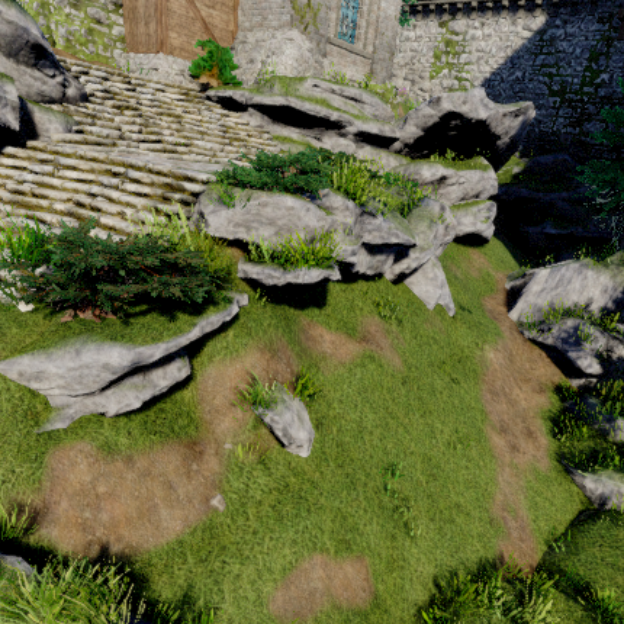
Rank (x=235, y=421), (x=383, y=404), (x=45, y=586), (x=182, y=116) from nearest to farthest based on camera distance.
1. (x=45, y=586)
2. (x=235, y=421)
3. (x=383, y=404)
4. (x=182, y=116)

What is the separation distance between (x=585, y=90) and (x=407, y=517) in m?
26.4

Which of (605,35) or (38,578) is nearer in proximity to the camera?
(38,578)

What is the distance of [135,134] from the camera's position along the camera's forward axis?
521 inches

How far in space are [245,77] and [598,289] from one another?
1434 centimetres

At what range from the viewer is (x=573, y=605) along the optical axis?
8.14 m

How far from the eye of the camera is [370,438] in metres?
8.99

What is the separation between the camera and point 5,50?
433 inches

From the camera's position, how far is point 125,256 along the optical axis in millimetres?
6760

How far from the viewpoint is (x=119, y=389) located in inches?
261

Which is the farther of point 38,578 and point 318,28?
point 318,28

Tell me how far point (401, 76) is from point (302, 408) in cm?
3048

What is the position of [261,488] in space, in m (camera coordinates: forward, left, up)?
(7.39, 0.75, -2.82)

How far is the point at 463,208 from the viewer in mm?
17811

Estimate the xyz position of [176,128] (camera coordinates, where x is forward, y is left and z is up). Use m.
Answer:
(14.59, 3.82, 5.30)

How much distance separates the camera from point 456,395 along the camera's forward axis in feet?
36.8

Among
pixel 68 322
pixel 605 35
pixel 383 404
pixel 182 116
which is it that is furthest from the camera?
pixel 605 35

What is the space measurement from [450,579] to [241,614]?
416 centimetres

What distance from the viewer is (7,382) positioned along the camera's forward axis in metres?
6.38

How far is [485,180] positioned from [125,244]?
1526cm

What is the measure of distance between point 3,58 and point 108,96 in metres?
2.97

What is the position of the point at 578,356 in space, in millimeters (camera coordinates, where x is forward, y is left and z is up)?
(13057, -8090, -1351)

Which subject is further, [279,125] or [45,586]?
[279,125]
